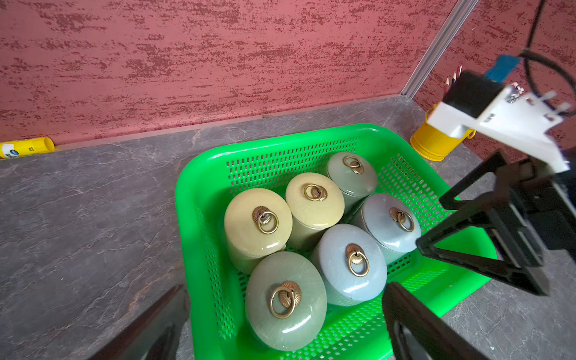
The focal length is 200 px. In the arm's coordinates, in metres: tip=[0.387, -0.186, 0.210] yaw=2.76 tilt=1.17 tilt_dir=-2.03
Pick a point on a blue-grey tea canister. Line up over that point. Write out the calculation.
Blue-grey tea canister: pixel (389, 221)
Spot straight below the gripper: (264, 323)
Error right in the picture ≈ 0.156 m
Error up in the picture ≈ 0.107 m
Picture right, in the arm's axes = (cos(yaw), sin(yaw)) = (cos(2.76), sin(2.76)) = (-0.928, 0.372)
Picture up, in the arm's axes = (-sin(yaw), cos(yaw)) = (-0.372, -0.928)
Move = error right × picture right + error up × picture up = 0.156 × (-0.928, 0.372) + 0.107 × (-0.372, -0.928) = (-0.185, -0.041) m
New position = tip + move = (0.387, -0.186) + (-0.185, -0.041) = (0.202, -0.227) m
Distance to move = √((-0.185)² + (-0.041)²) = 0.189 m
Lined up to begin with (within 0.02 m)? 0.189 ≥ 0.02, so no
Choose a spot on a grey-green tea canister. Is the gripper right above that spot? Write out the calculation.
Grey-green tea canister: pixel (286, 299)
Spot straight below the gripper: (264, 323)
Error right in the picture ≈ 0.018 m
Error up in the picture ≈ 0.016 m
Picture right, in the arm's axes = (cos(yaw), sin(yaw)) = (cos(2.76), sin(2.76)) = (-0.928, 0.372)
Picture up, in the arm's axes = (-sin(yaw), cos(yaw)) = (-0.372, -0.928)
Move = error right × picture right + error up × picture up = 0.018 × (-0.928, 0.372) + 0.016 × (-0.372, -0.928) = (-0.023, -0.008) m
New position = tip + move = (0.387, -0.186) + (-0.023, -0.008) = (0.364, -0.194) m
Distance to move = √((-0.023)² + (-0.008)²) = 0.024 m
Lined up (within 0.02 m)? 0.024 ≥ 0.02, so no
